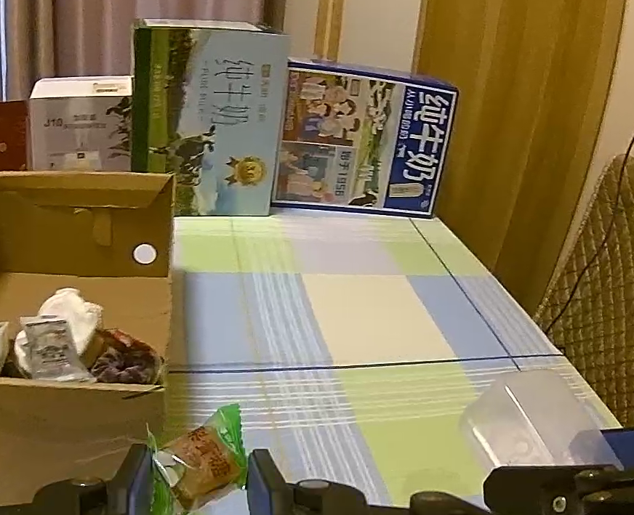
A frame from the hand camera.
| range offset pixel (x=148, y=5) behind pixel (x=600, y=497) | 127.6 centimeters. |
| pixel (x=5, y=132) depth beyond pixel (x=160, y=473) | 49.0 centimeters. |
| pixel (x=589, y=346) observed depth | 102.7 centimeters. |
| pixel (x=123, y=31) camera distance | 142.6 centimeters. |
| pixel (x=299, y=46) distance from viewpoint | 142.2 centimeters. |
